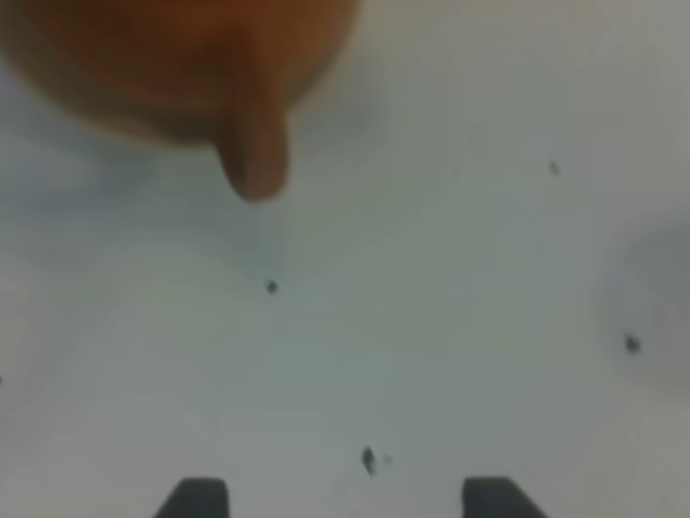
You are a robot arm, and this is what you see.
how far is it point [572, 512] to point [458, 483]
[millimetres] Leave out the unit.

38

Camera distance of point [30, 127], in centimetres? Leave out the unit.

27.3

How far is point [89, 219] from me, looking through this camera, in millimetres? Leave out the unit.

276

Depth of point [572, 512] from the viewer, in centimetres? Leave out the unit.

30.3

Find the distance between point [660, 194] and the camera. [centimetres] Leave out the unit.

30.9

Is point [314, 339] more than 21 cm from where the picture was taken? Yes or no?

Yes

